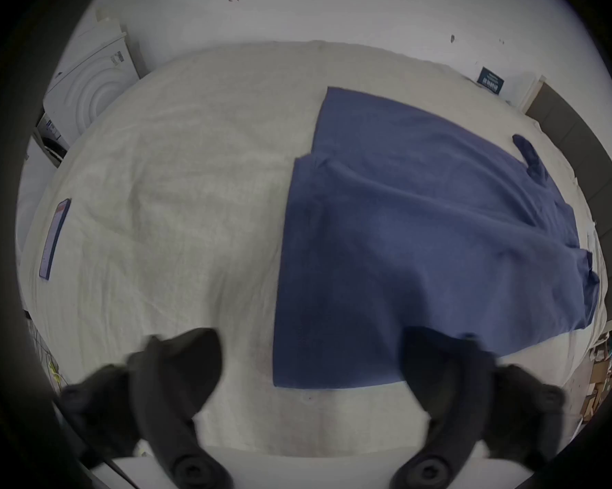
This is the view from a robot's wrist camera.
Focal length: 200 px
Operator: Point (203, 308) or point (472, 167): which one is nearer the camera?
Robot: Point (203, 308).
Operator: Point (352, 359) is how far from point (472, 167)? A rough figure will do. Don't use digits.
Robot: Twenty-six centimetres.
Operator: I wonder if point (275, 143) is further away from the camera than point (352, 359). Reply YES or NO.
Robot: YES.
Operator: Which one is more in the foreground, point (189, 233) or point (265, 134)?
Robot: Point (189, 233).
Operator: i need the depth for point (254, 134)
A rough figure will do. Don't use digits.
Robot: Nineteen centimetres.
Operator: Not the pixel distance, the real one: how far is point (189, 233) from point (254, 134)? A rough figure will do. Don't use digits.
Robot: Thirteen centimetres.
